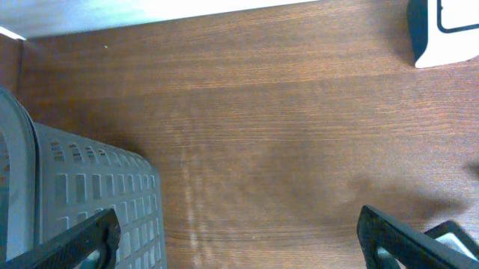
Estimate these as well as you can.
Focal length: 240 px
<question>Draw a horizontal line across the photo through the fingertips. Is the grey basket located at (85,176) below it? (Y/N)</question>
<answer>N.</answer>
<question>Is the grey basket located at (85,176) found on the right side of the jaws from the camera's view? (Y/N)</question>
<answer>N.</answer>
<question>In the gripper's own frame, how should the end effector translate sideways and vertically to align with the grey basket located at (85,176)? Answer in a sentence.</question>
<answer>It's 15.6 cm to the left and 7.3 cm down in the gripper's frame.</answer>
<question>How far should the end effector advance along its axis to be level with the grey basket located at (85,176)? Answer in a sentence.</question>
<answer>Depth-wise, along the approach, the grey basket located at (85,176) lies in front of the fingers by 12.9 cm.</answer>
